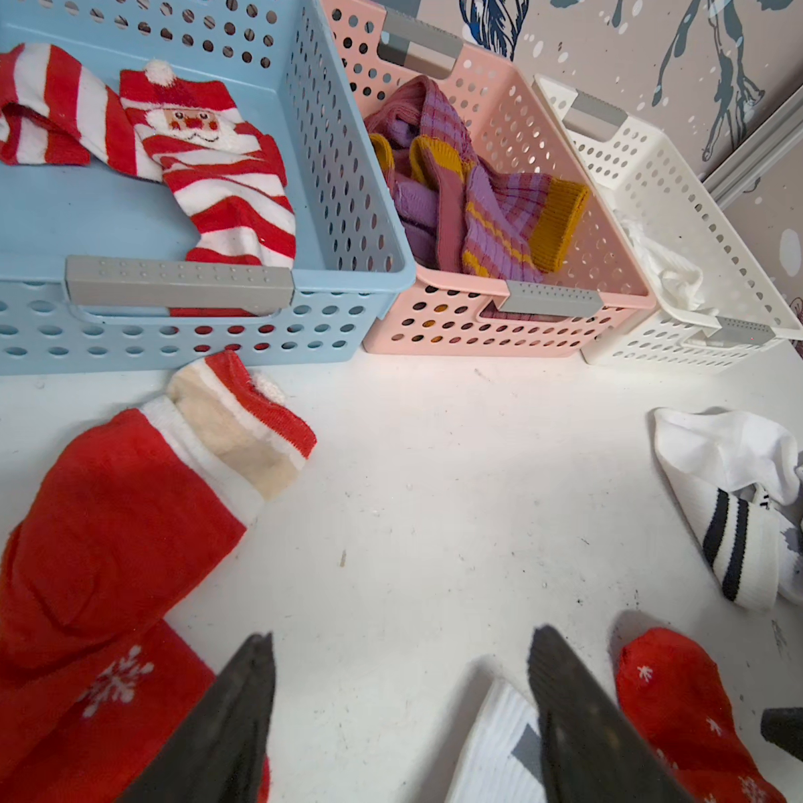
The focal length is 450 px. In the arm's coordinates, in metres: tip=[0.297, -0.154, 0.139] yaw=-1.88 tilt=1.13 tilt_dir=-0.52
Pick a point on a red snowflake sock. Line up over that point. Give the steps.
Red snowflake sock: at (106, 556)
Where the gripper would land: (275, 689)
Gap right in the image ~ -0.075 m
Gap up in the image ~ 0.039 m
Image right, in the arm's axes = (cos(yaw), sin(yaw)) = (cos(-1.88), sin(-1.88)) = (-0.304, -0.953)
Image up, in the arm's axes = (-sin(yaw), cos(yaw)) = (0.953, -0.304)
Move = gap right * image right + gap up * image up = -0.075 * (-0.304, -0.953) + 0.039 * (0.953, -0.304) = (0.060, 0.060) m
Target = tip + move = (0.297, -0.154) + (0.060, 0.060) = (0.357, -0.094) m
Distance to move = sqrt(0.060**2 + 0.060**2) = 0.085 m
Already lined up (within 0.02 m)? 0.085 >= 0.02, so no
